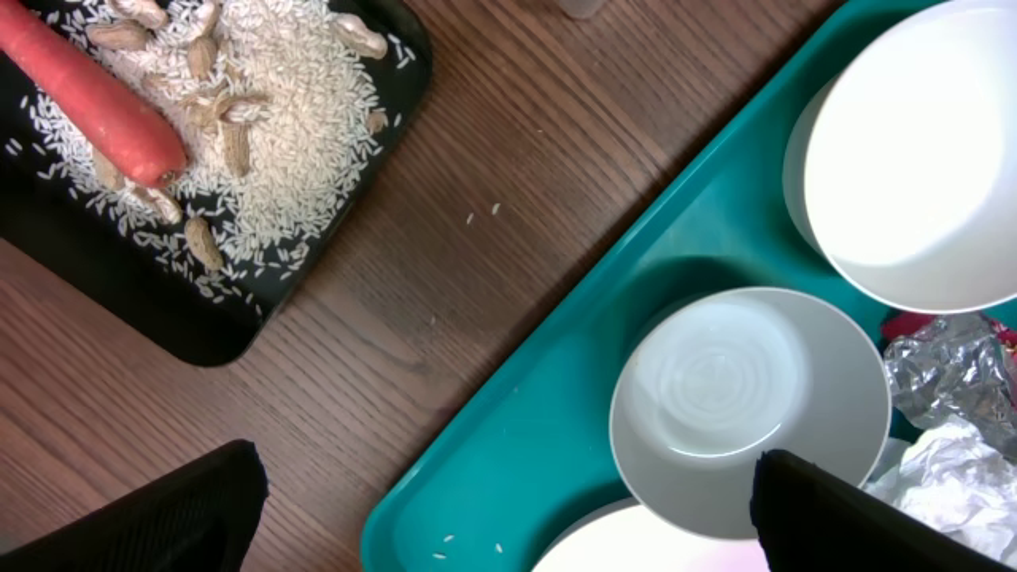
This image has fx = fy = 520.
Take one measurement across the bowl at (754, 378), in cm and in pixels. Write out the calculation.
Real size ≈ 12.1 cm
Edges: (621, 473), (871, 344)
Size in pixels = √((871 - 621)² + (473 - 344)²) = 281 px
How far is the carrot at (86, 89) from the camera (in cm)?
22.7
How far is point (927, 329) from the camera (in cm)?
24.4
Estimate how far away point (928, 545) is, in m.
0.061
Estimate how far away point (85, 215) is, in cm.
26.2
